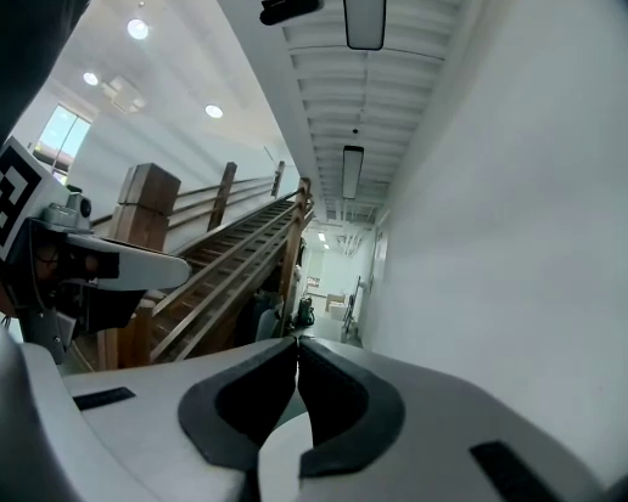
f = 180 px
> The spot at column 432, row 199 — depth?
125.9 cm
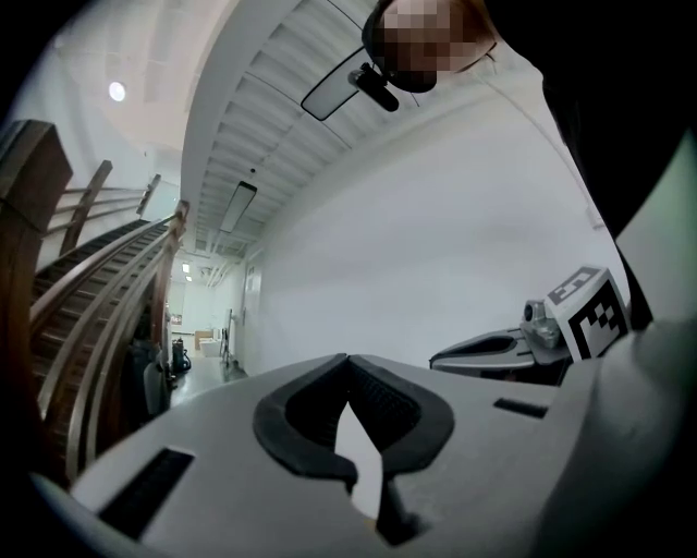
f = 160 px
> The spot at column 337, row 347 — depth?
109.1 cm
